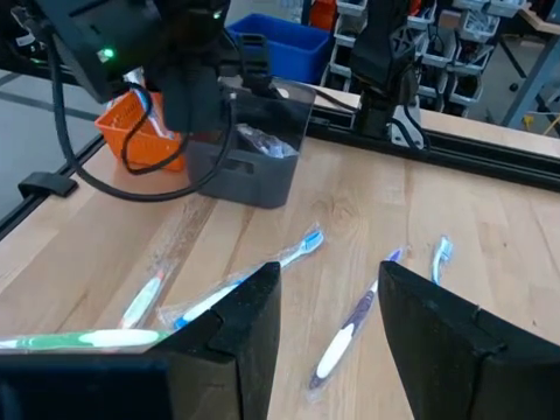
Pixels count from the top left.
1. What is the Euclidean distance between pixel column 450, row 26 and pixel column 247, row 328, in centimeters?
They're about 224.7 centimeters apart.
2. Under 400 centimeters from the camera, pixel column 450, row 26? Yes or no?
yes
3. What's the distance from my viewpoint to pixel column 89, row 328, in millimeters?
It's about 330 millimeters away.
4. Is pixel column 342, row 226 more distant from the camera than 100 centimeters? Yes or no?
no
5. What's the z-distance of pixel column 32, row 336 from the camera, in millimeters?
Maybe 314 millimeters.
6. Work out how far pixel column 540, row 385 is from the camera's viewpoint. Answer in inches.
Pixel column 540, row 385 sits about 1.8 inches away.
